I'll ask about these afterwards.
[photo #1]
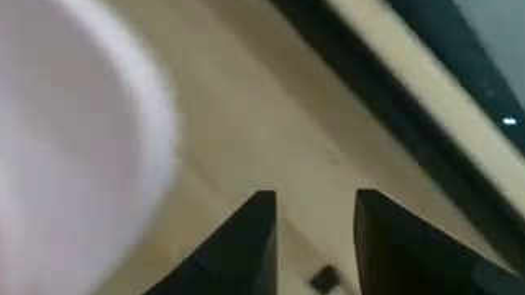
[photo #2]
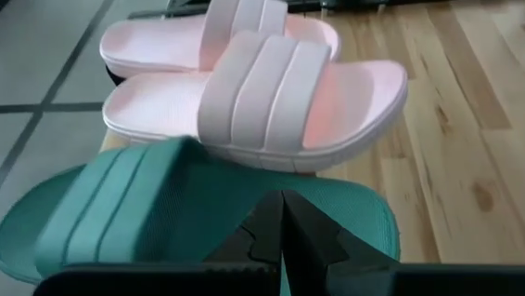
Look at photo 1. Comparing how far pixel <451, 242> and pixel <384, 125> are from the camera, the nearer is pixel <451, 242>.
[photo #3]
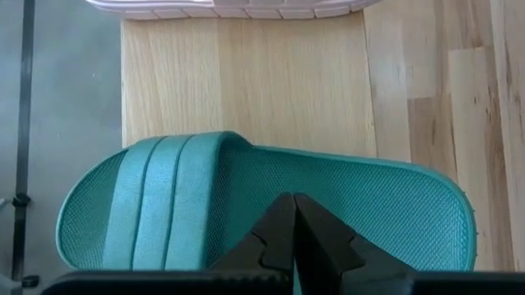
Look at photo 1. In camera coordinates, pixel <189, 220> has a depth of twenty-nine centimetres.
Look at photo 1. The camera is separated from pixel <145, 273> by twenty-nine centimetres.
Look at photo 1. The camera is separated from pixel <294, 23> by twenty-eight centimetres.
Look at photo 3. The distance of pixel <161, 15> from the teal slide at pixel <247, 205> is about sixteen centimetres.
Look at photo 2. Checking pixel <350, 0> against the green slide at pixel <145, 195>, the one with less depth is the green slide at pixel <145, 195>.
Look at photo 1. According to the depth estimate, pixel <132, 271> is twenty-nine centimetres from the camera.
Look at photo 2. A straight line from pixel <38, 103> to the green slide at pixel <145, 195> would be two hundred twenty-one centimetres long.
